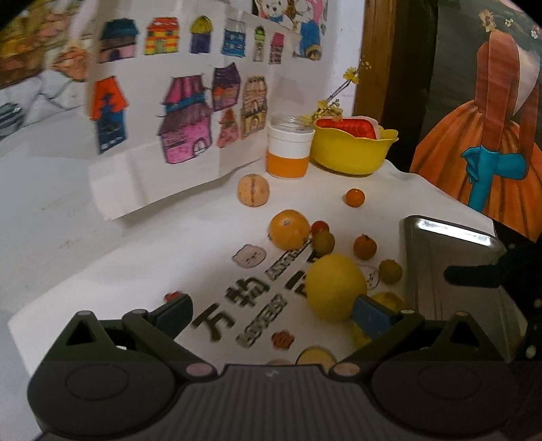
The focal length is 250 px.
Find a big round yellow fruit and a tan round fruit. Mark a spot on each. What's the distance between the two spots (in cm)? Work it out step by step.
Big round yellow fruit: pixel (334, 282), depth ≈ 20.0 cm
Tan round fruit: pixel (253, 187), depth ≈ 34.9 cm
Difference across the image ≈ 13.1 cm
Depth difference = 34.9 - 20.0 = 14.9 cm
Total distance = √(difference across the image² + depth difference²) = √(13.1² + 14.9²) = 19.8 cm
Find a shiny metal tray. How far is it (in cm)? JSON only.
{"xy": [435, 244], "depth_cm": 32.5}
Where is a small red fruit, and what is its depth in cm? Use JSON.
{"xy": [318, 225], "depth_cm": 30.9}
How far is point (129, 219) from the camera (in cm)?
27.3
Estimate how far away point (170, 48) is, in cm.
20.2
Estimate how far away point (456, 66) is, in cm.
46.9
